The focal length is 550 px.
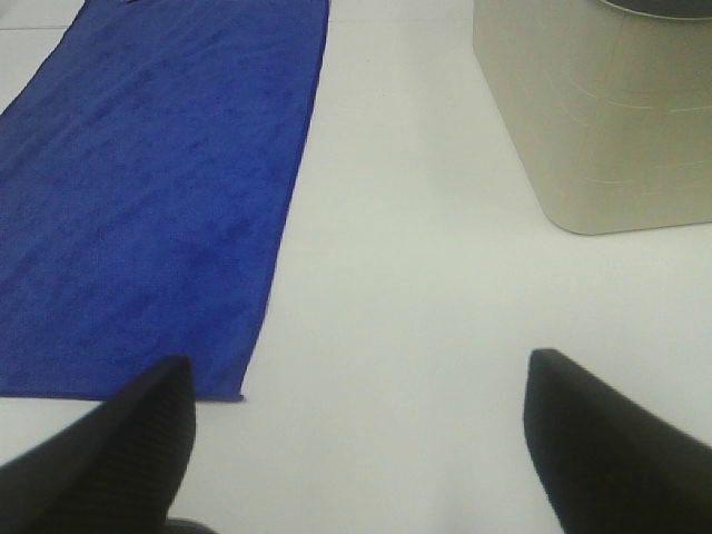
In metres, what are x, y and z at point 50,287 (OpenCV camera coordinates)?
(-0.233, 0.030, 0.428)

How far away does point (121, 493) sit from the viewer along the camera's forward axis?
0.09 metres

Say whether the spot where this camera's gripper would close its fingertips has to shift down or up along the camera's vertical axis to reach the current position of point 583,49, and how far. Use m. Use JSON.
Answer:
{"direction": "up", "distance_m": 0.146}

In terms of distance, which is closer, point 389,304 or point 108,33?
point 389,304

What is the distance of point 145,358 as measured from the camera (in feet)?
1.29

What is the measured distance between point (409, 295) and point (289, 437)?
5.27 inches

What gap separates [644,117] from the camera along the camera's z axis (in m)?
0.33

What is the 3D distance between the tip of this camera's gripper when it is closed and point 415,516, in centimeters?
24.1

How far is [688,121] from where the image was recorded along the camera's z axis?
0.34 metres

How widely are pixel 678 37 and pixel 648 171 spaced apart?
0.11 metres

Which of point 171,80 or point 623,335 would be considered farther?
point 171,80

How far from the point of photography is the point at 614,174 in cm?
37.6

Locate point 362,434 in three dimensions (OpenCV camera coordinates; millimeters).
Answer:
(4, 119, 355)

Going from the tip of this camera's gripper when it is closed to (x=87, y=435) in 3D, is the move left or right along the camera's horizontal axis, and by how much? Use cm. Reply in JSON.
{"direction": "left", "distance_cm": 4.1}

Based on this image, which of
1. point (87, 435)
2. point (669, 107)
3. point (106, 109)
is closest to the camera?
point (87, 435)

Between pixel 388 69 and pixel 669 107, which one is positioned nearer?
pixel 669 107

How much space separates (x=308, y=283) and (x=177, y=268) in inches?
4.12

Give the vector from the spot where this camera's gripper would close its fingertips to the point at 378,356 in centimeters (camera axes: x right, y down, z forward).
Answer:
(1.6, 4.4, 26.7)

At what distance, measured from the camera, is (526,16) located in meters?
0.41

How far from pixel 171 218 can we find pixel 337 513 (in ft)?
0.88

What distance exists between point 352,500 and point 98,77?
1.613 ft

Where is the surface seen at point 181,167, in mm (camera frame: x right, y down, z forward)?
(-157, -72, 503)

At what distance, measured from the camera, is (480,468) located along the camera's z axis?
13.39 inches

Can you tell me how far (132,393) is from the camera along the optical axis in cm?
9.8

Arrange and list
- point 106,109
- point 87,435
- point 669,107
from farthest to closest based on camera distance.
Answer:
1. point 106,109
2. point 669,107
3. point 87,435

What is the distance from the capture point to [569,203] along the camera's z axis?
417 mm

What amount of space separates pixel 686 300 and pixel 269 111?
15.49 inches
